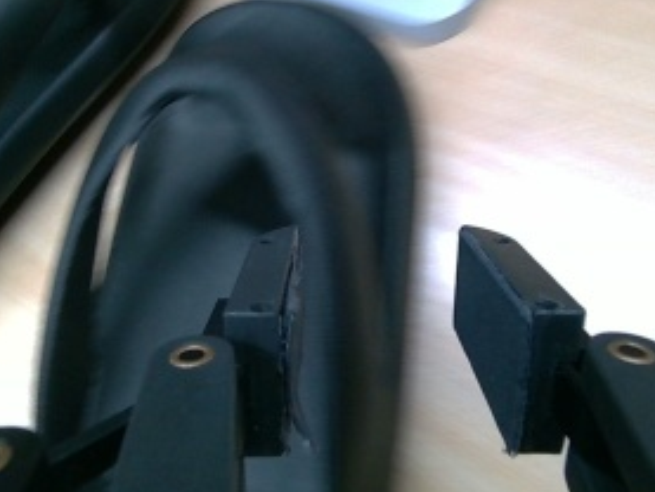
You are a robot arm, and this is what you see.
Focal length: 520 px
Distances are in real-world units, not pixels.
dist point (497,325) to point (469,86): 0.158 m.
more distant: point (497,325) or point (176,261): Point (176,261).
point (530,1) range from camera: 0.228 m.
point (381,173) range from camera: 0.196 m.
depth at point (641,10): 0.218 m.
